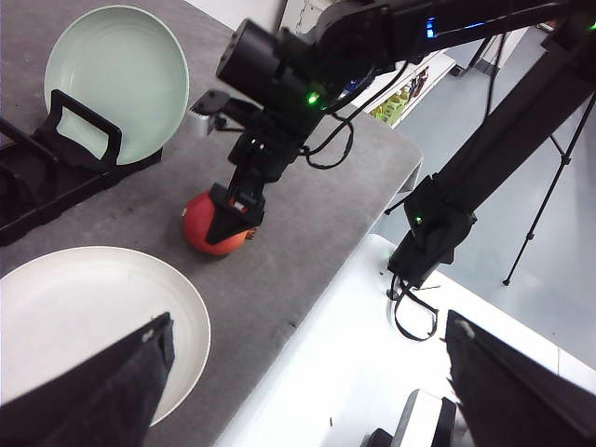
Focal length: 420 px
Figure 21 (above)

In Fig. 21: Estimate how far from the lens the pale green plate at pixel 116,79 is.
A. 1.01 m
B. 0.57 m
B.
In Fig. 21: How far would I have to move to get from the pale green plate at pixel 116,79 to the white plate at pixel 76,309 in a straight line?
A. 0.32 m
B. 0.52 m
A.
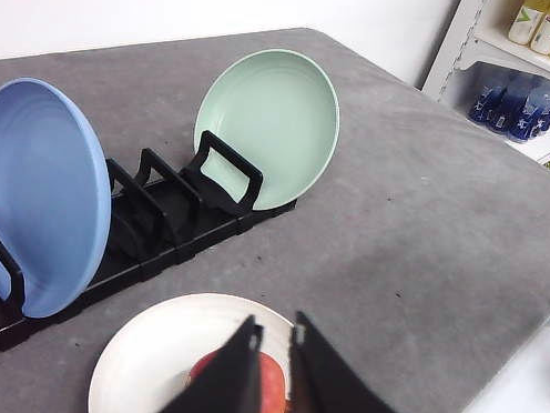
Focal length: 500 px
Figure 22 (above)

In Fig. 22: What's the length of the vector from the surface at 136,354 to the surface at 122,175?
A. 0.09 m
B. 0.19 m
B.
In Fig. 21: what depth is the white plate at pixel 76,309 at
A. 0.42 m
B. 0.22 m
A.
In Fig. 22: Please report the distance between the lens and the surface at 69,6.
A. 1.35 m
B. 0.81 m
B.
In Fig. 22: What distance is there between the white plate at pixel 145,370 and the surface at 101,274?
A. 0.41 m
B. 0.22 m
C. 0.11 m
C.
